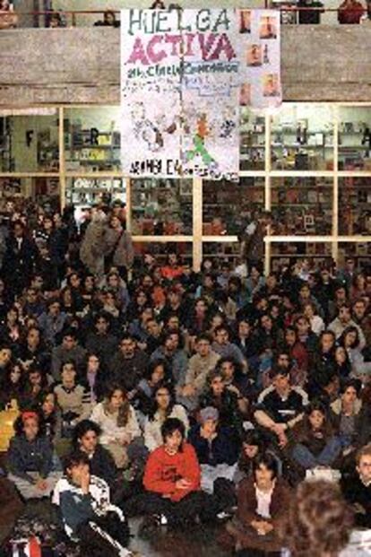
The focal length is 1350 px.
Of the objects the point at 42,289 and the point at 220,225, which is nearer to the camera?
the point at 42,289

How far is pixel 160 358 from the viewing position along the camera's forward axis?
13.4 m

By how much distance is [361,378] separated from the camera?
13430 mm

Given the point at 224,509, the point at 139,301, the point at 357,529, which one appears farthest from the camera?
the point at 139,301

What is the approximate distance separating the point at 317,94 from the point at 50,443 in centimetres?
927

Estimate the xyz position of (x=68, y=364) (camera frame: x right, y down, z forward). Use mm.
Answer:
(-1106, 813, 12734)

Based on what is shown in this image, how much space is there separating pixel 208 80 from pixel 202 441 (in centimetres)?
763

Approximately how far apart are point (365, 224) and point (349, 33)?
293cm

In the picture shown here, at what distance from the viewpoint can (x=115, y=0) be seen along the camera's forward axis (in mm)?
22984

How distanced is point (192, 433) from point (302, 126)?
370 inches

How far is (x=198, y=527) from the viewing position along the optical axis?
10672mm

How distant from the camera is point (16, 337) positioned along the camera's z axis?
14.5 m

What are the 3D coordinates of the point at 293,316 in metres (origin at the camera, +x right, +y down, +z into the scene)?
(1.20, 0.42, 14.95)

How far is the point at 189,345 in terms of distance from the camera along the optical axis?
14.3 metres

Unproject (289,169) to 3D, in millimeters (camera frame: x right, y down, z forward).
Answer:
(1555, -1642, 20234)

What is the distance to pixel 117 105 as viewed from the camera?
19.5 m

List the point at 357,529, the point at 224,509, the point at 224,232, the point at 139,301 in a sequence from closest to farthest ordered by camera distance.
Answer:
the point at 357,529, the point at 224,509, the point at 139,301, the point at 224,232

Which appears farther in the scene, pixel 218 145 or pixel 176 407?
pixel 218 145

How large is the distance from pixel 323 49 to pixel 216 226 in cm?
310

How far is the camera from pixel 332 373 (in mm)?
13203

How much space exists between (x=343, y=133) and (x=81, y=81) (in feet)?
13.2

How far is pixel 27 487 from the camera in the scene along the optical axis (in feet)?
36.8

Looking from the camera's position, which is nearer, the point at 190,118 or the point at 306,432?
the point at 306,432
